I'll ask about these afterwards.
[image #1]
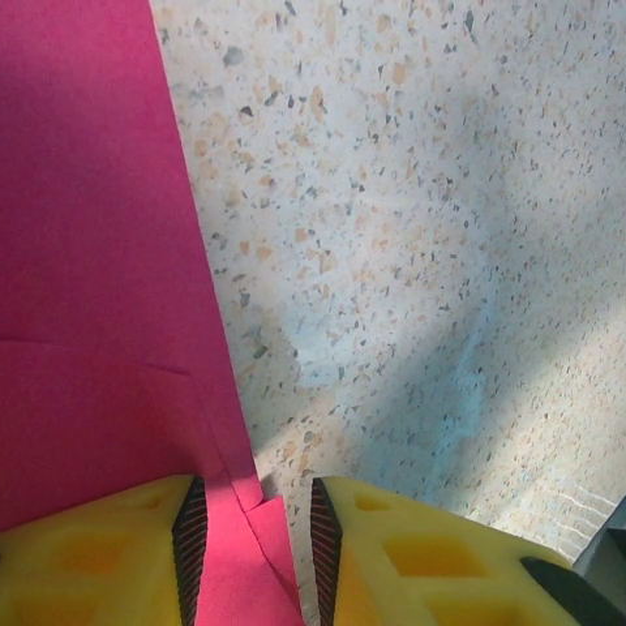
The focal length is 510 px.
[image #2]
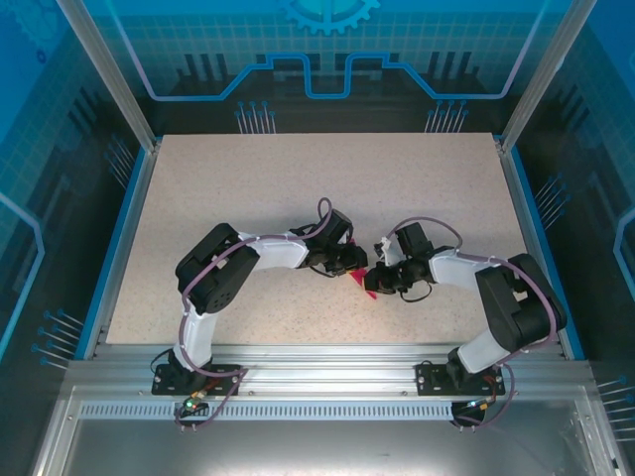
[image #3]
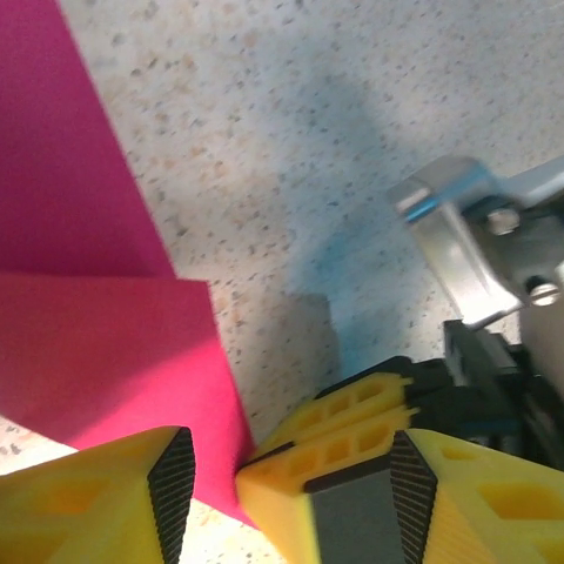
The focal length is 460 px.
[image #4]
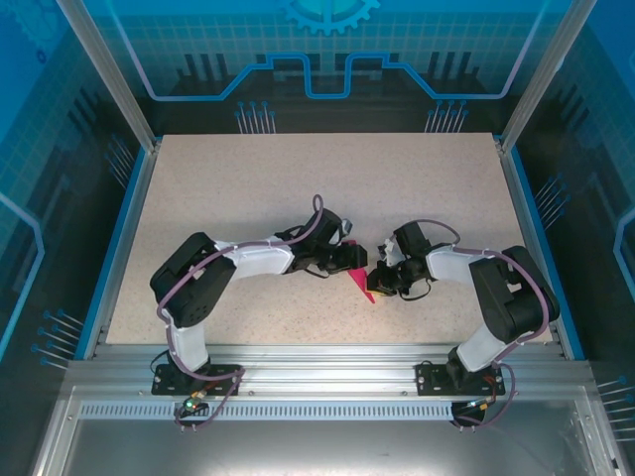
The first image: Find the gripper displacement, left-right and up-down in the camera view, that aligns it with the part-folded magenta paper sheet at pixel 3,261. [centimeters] left: 3.1 and up: 5.0
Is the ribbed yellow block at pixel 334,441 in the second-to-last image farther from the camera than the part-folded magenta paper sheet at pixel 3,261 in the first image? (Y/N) Y
